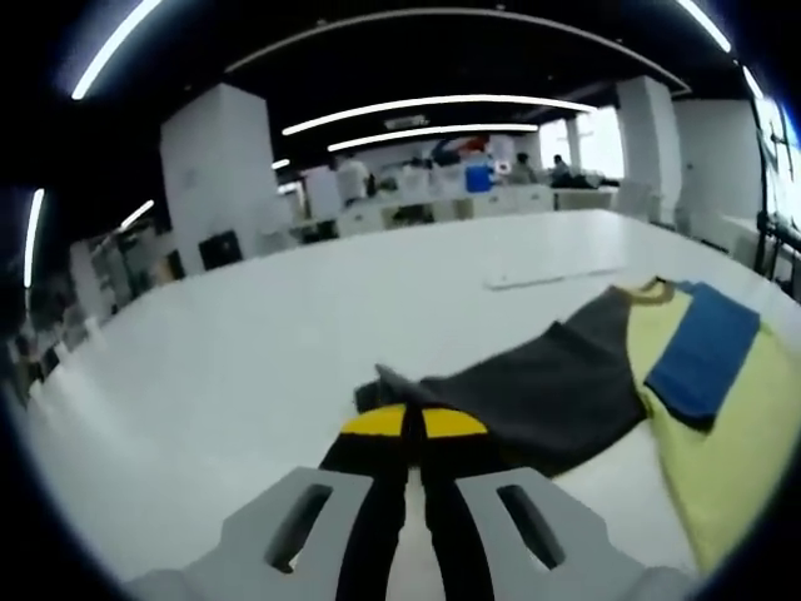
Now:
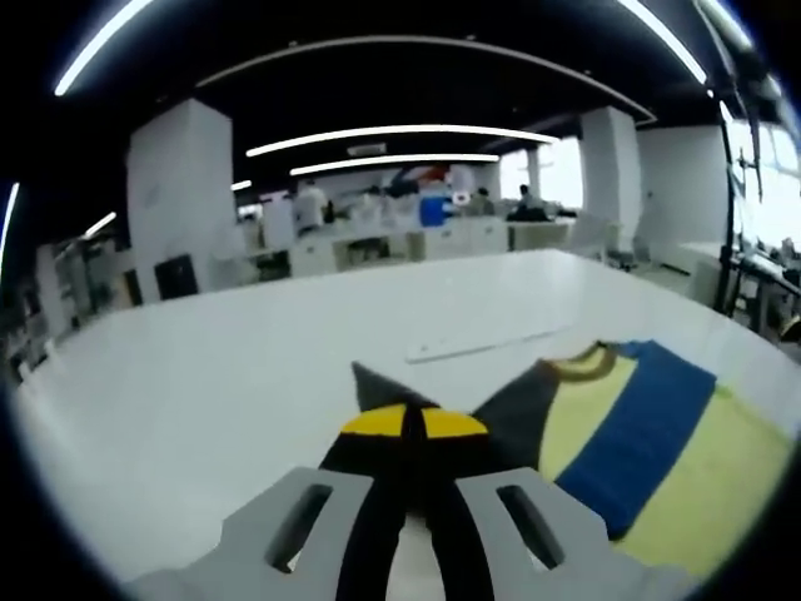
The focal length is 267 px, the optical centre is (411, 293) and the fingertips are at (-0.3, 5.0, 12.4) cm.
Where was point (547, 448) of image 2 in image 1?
[633, 351]
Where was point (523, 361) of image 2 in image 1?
[594, 289]
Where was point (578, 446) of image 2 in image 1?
[658, 352]
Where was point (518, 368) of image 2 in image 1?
[591, 294]
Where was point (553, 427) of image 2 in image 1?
[634, 336]
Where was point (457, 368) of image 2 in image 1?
[536, 294]
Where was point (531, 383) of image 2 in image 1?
[605, 305]
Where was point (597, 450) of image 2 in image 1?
[674, 356]
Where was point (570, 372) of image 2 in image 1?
[639, 296]
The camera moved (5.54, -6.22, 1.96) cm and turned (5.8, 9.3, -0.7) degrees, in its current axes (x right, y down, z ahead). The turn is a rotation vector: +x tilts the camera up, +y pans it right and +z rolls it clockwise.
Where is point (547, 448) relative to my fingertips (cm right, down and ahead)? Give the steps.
In image 1: (633, 351)
Lens distortion: too large to triangulate
Depth ≈ 18.8 cm
Right of the camera ≈ 12.4 cm
Down from the camera ≈ 14.1 cm
From the fingertips = (right, down, depth) − fingertips = (12.4, 14.1, 18.8) − (-0.3, 5.0, 12.4) = (12.7, 9.1, 6.4) cm
Is that point where the fingertips would close? no
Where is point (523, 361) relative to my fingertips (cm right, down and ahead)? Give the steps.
In image 1: (594, 289)
Lens distortion: too large to triangulate
Depth ≈ 33.4 cm
Right of the camera ≈ 15.5 cm
Down from the camera ≈ 9.2 cm
From the fingertips = (right, down, depth) − fingertips = (15.5, 9.2, 33.4) − (-0.3, 5.0, 12.4) = (15.8, 4.2, 21.0) cm
Is that point where the fingertips would close? no
